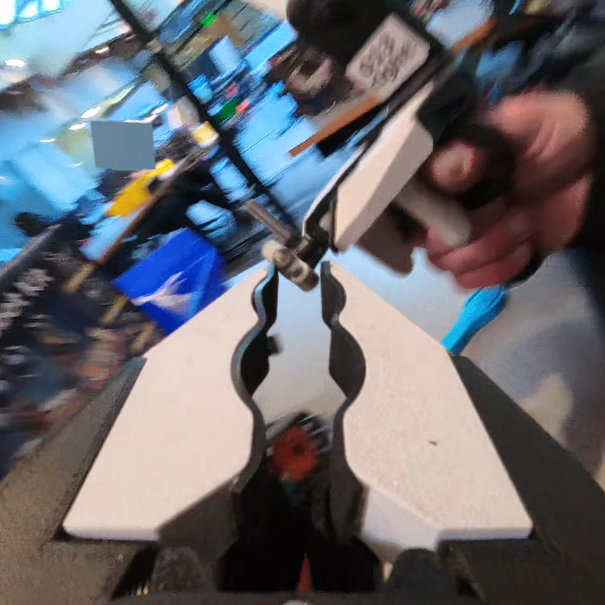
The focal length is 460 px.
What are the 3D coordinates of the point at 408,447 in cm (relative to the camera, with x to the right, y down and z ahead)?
(1.7, 2.4, 7.4)

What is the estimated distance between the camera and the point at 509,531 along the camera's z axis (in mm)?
62

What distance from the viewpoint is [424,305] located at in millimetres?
378

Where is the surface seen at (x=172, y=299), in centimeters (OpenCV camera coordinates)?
(-18.5, -0.3, 64.9)

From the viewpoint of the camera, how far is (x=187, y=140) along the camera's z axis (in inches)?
125.33

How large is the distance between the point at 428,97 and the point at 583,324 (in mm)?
172

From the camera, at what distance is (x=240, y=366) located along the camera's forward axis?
9.3cm

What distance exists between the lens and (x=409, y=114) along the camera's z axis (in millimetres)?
191

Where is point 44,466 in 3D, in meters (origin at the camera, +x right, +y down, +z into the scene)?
(-0.041, 0.026, 0.071)

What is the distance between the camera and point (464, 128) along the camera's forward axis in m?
0.20

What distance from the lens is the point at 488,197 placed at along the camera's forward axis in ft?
0.68

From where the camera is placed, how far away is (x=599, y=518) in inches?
2.50

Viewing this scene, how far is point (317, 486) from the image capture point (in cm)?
30.1
